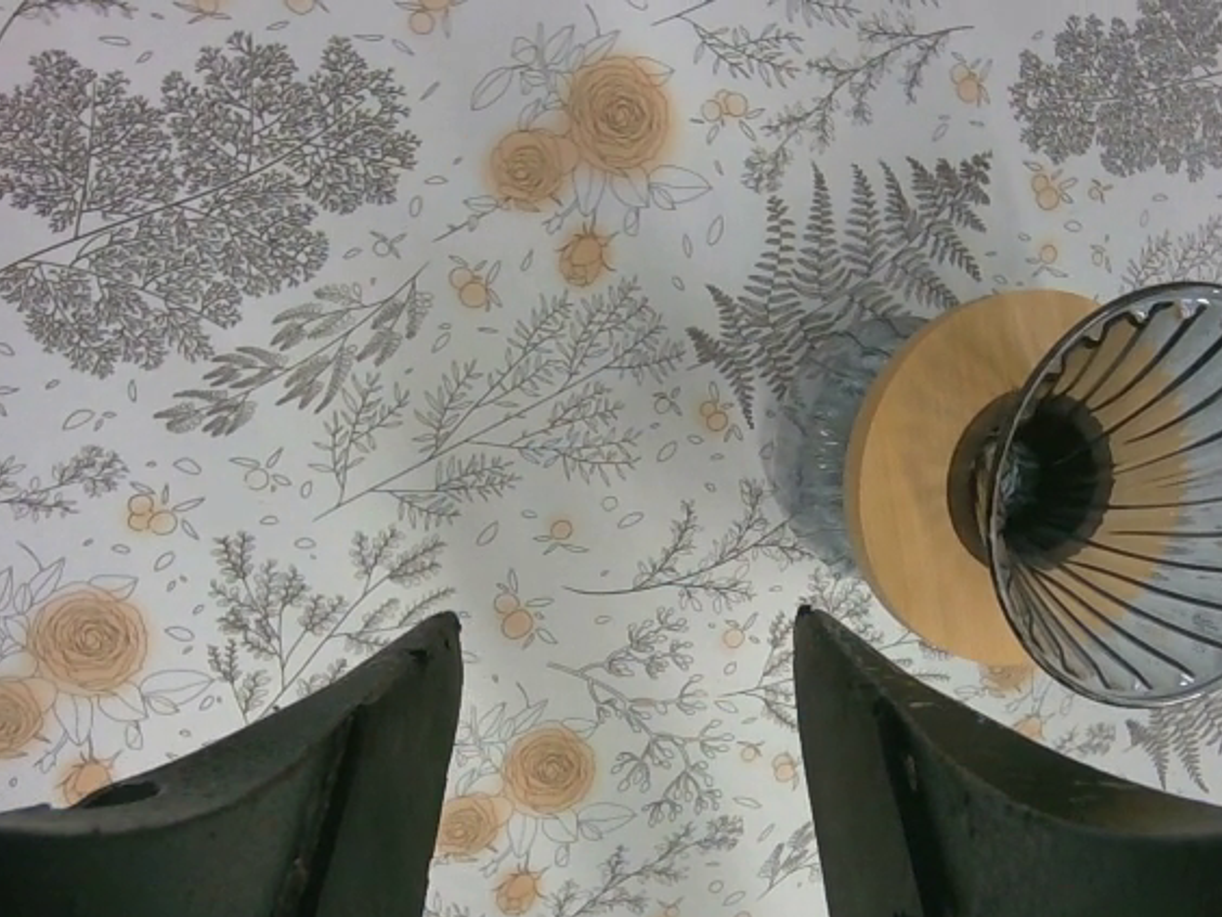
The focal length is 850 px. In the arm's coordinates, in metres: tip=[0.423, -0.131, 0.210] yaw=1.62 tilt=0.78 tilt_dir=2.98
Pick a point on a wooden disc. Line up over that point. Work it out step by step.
Wooden disc: pixel (973, 356)
Spot straight below the gripper: (529, 521)
Error right in the image ≈ 0.126 m
Error up in the image ≈ 0.059 m
Image right, in the arm's axes = (cos(yaw), sin(yaw)) = (cos(1.62), sin(1.62)) = (-0.049, 0.999)
Image up, in the arm's axes = (-sin(yaw), cos(yaw)) = (-0.999, -0.049)
Move = error right × image right + error up × image up = 0.126 × (-0.049, 0.999) + 0.059 × (-0.999, -0.049) = (-0.065, 0.123) m
Target = tip + move = (0.423, -0.131) + (-0.065, 0.123) = (0.358, -0.008) m
Length of the move = √((-0.065)² + 0.123²) = 0.139 m
Lined up before the move (within 0.02 m)? 0.139 ≥ 0.02, so no
